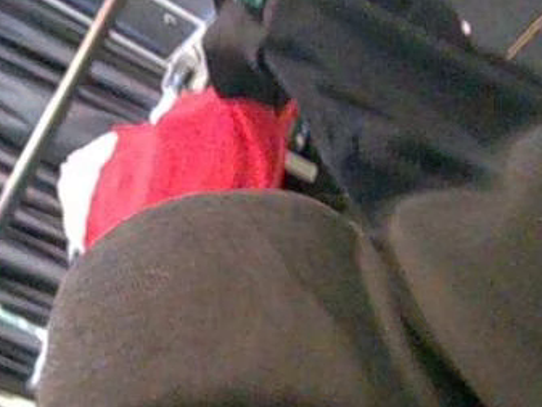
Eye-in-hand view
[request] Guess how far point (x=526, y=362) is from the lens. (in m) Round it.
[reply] It's about 0.09 m away.
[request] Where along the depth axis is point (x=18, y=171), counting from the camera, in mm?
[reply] The camera is 536 mm from point (x=18, y=171).
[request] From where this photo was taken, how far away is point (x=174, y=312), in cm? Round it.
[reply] Roughly 9 cm from the viewpoint.
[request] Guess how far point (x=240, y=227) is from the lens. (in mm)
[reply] Somewhere near 102 mm.
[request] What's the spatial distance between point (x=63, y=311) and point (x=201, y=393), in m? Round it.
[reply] It comes to 0.03 m.
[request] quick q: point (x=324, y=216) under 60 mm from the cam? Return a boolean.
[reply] false
